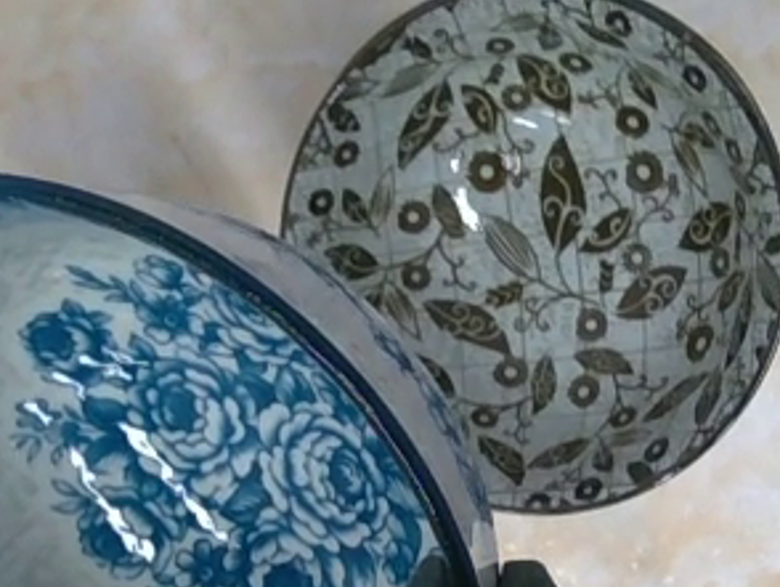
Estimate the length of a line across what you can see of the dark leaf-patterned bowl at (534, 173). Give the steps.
True span ≈ 11.4 cm
Edges: (403, 18), (724, 428)
Apparent span = √((724 − 403)² + (428 − 18)²) = 521 px
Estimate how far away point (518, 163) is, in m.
0.257
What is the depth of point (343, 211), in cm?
24.7
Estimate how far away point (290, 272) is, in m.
0.136
